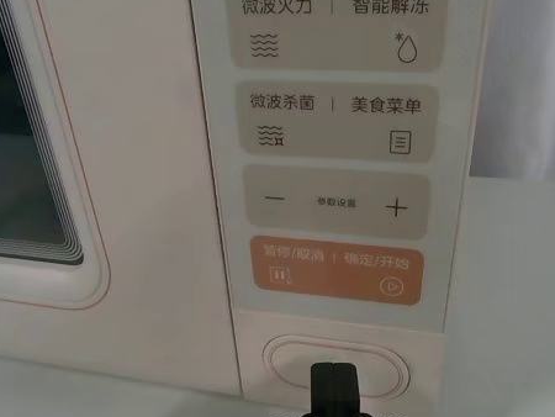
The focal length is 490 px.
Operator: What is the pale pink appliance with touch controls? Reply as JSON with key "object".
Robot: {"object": "microwave oven"}
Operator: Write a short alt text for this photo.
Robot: A black gripper in front of the control panel of a pale microwave with Chinese labels.
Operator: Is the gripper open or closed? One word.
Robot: Closed
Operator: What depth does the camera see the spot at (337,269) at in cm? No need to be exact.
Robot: 16 centimeters
